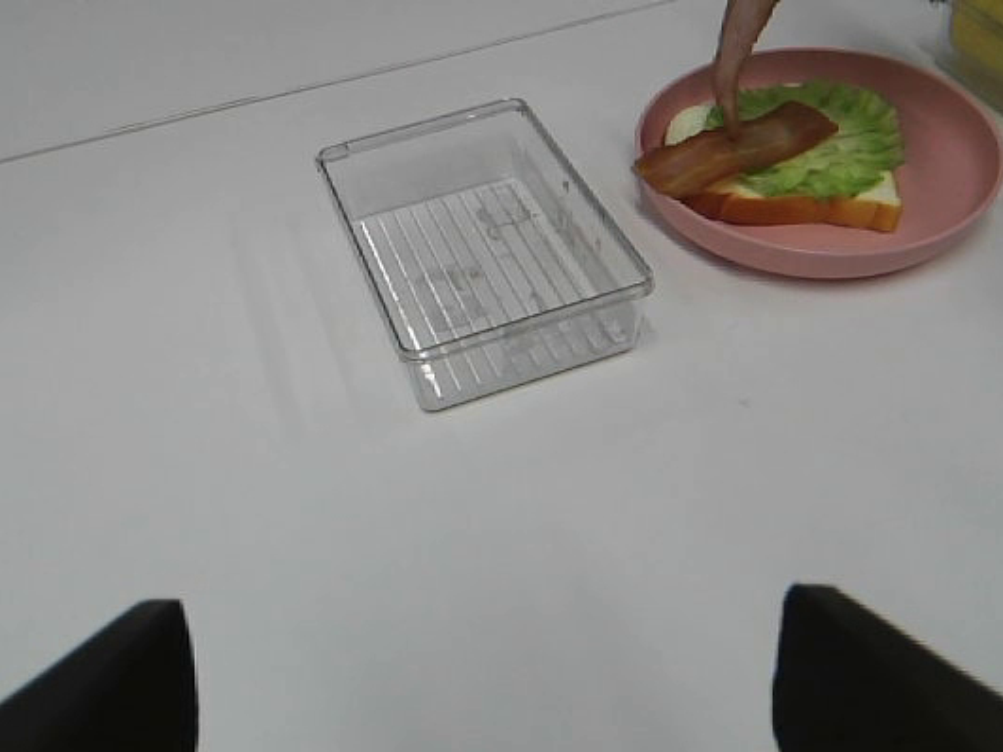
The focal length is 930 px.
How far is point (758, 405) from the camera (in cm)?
46.4
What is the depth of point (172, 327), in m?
0.531
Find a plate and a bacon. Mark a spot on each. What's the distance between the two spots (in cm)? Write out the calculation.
Plate: at (949, 178), depth ≈ 55.4 cm
Bacon: at (684, 169), depth ≈ 53.6 cm
Difference across the image ≈ 15.9 cm
Depth difference = 55.4 - 53.6 = 1.8 cm
Straight-line distance = √(difference across the image² + depth difference²) = √(15.9² + 1.8²) = 16.0 cm
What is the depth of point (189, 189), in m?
0.617
